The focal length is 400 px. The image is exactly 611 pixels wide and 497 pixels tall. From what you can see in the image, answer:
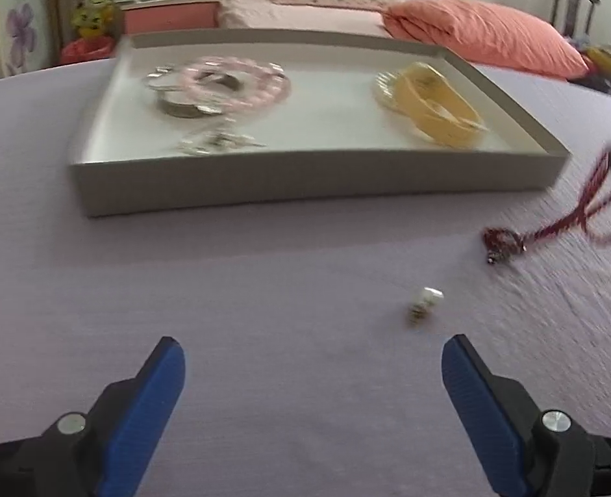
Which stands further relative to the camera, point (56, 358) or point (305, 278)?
point (305, 278)

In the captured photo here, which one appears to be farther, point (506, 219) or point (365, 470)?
point (506, 219)

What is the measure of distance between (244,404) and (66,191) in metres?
0.16

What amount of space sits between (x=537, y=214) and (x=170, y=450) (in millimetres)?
261

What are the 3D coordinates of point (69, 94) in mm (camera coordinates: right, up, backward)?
(-205, 131, -282)

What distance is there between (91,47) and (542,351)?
6.659 ft

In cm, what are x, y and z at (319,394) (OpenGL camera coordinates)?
(0.5, -5.6, -14.7)

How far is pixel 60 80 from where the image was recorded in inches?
11.80

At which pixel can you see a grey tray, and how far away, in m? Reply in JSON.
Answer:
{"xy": [316, 191], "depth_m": 0.215}

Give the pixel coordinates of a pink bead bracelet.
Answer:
(244, 84)

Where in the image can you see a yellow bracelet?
(436,103)

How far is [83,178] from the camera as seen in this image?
0.17 m

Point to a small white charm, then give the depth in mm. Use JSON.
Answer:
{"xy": [423, 305], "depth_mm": 174}

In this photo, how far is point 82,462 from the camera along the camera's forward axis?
0.203 ft

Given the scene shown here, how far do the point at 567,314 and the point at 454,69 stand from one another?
11.28 inches

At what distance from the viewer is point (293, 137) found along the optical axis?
0.856ft

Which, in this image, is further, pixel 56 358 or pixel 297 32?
pixel 297 32

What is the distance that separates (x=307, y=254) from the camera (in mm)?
194

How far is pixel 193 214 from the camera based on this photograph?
20.2 centimetres

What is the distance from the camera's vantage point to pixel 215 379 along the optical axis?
0.15m

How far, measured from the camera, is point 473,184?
24.1 cm

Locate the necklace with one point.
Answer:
(576, 214)
